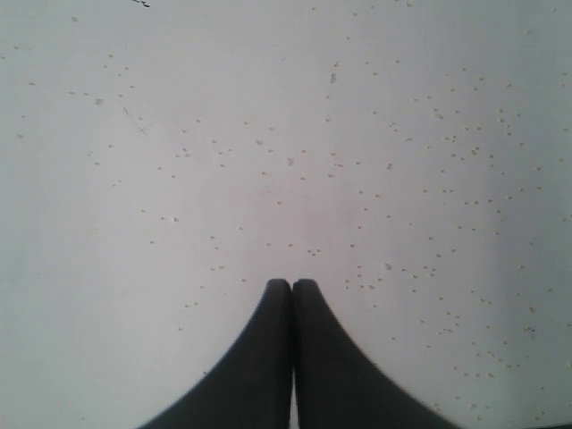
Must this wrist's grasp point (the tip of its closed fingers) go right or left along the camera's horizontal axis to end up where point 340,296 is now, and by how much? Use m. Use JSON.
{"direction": "right", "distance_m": 0.034}

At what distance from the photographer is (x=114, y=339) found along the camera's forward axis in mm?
286

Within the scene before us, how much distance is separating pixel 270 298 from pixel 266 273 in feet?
0.60

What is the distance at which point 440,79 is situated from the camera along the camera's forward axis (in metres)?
0.28

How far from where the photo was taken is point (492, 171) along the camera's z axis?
0.28 m

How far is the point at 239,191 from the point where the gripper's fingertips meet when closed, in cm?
17.0

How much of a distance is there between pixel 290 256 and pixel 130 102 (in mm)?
142

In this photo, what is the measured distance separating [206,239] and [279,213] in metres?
0.05

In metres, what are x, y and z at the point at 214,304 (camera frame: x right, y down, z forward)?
(-0.046, 0.071, 0.285)

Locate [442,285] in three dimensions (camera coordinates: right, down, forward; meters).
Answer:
(0.101, 0.058, 0.284)

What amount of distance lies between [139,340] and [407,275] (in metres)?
0.18

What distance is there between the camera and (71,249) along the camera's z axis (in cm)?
28.4

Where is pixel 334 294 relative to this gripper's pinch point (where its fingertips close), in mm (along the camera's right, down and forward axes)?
(30, 33, 165)

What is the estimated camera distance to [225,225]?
0.28 metres

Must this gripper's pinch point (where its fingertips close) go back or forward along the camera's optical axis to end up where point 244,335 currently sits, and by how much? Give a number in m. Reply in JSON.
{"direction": "back", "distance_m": 0.033}

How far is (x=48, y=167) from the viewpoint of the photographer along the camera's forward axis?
28.3 centimetres

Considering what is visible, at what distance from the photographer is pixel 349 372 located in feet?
0.24

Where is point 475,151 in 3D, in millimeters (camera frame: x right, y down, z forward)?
(121, -28, 281)

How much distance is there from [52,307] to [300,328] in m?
0.25

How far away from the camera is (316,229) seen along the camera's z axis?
11.16 inches

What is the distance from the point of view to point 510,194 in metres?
0.28

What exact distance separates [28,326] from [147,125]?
5.92 inches
